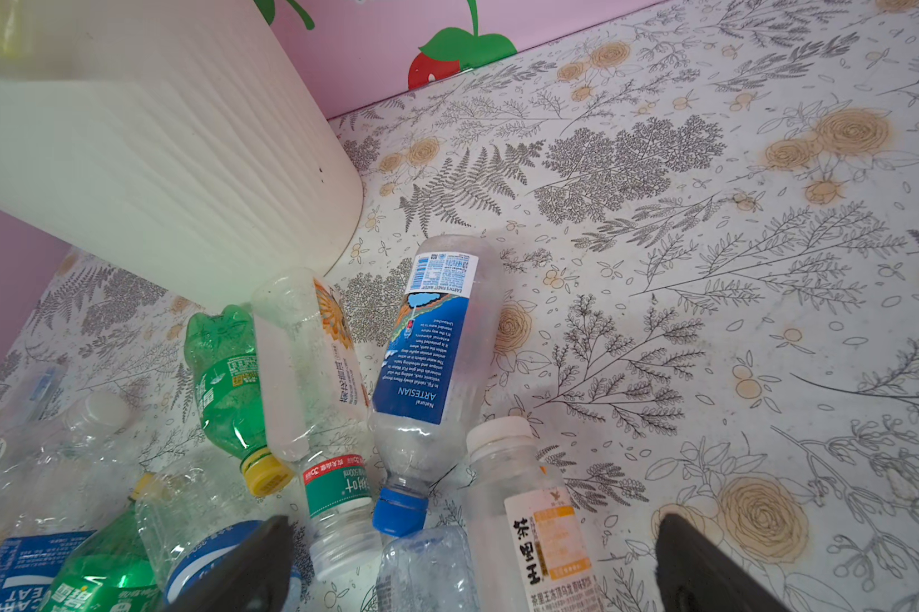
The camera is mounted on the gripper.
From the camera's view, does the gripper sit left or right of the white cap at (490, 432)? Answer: Left
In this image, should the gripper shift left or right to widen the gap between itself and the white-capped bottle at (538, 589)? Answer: Left
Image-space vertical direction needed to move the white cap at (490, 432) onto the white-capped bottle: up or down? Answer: Down
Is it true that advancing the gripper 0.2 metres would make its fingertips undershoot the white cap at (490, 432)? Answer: No
